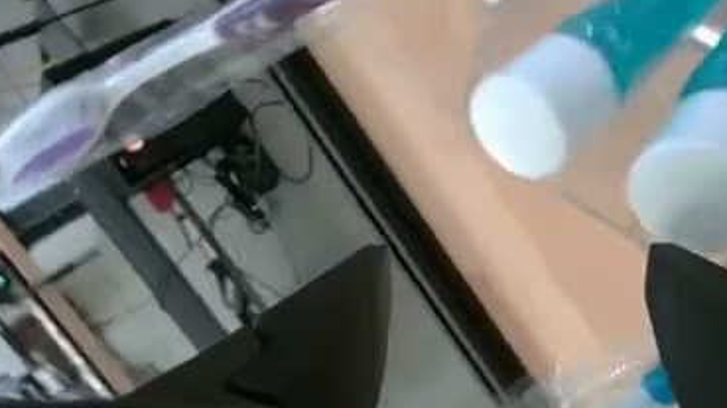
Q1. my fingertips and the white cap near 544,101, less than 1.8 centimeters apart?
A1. no

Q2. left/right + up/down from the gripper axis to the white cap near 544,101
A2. right: 0.5 centimeters; up: 2.6 centimeters

